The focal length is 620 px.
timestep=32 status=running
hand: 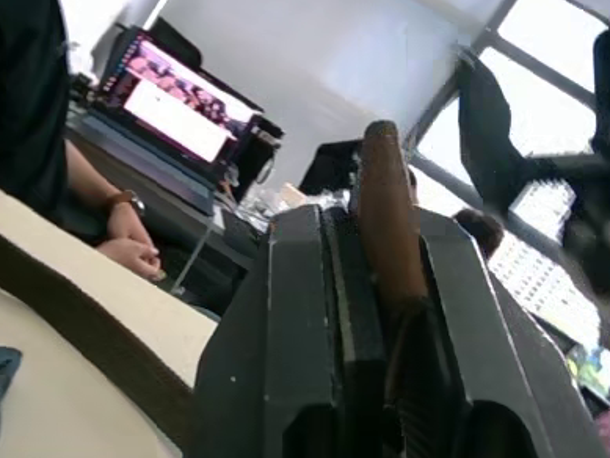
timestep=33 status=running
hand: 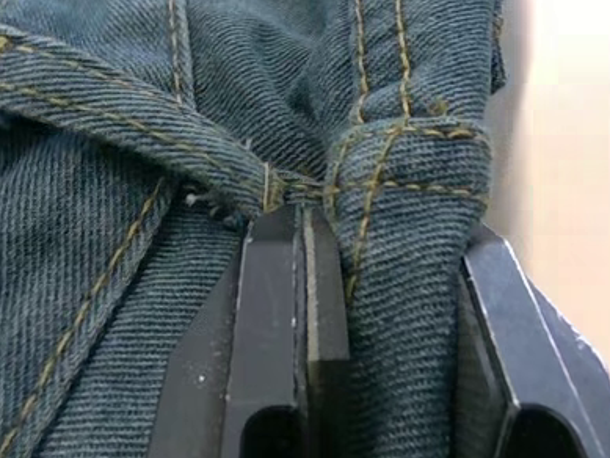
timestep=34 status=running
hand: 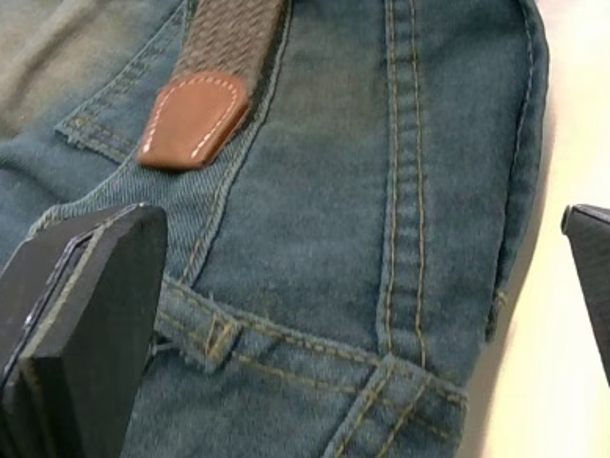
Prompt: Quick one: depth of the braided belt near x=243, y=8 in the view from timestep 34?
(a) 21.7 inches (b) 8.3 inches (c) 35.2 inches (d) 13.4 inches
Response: (b)

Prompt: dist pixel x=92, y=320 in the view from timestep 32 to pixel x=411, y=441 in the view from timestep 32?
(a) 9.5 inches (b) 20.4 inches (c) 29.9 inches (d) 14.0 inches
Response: (d)

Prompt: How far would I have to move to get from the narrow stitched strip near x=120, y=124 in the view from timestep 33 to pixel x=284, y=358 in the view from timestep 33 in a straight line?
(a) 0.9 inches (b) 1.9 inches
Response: (b)

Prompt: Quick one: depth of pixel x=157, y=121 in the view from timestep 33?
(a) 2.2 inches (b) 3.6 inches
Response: (b)

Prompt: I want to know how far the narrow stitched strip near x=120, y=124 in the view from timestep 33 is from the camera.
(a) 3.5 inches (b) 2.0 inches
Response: (a)

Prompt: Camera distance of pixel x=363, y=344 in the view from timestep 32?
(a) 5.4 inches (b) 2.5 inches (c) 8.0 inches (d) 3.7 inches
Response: (b)

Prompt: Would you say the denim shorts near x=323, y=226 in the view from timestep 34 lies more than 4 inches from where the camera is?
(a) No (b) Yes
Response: (b)

